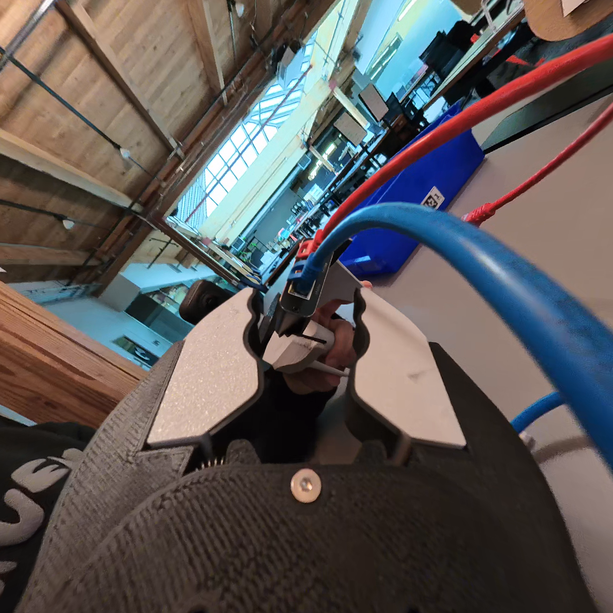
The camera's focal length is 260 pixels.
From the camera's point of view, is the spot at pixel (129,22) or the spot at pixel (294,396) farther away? the spot at pixel (129,22)
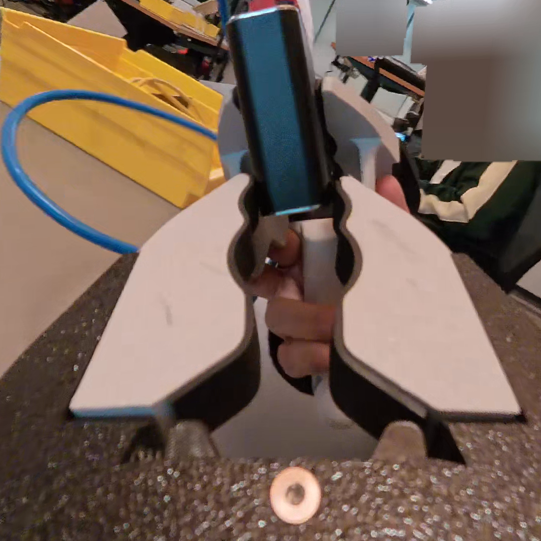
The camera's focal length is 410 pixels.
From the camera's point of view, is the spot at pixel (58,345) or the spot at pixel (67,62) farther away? the spot at pixel (67,62)
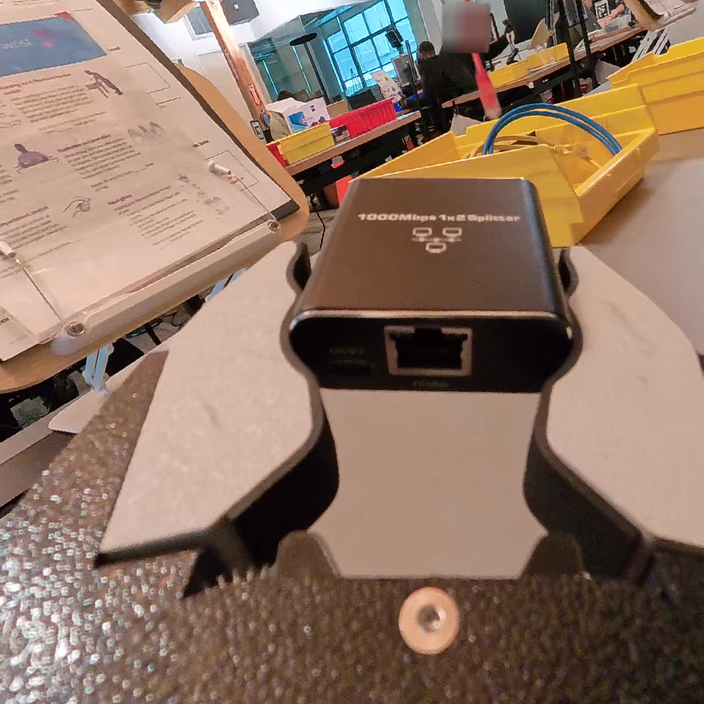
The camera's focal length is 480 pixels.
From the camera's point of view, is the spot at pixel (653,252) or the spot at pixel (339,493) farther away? the spot at pixel (653,252)
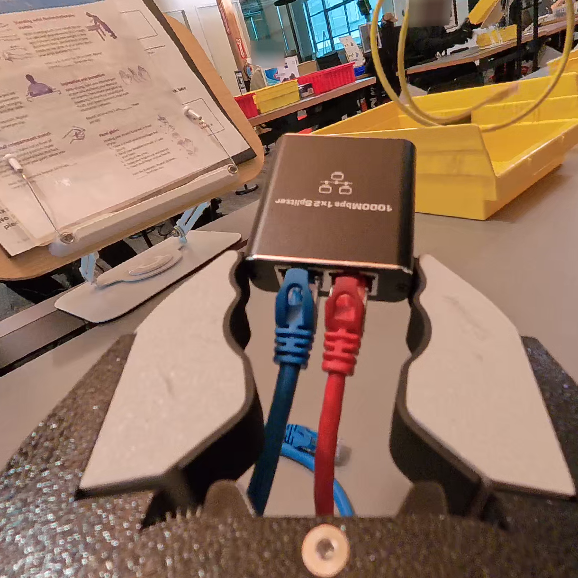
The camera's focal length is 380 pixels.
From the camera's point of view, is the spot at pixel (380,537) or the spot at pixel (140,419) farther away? the spot at pixel (140,419)
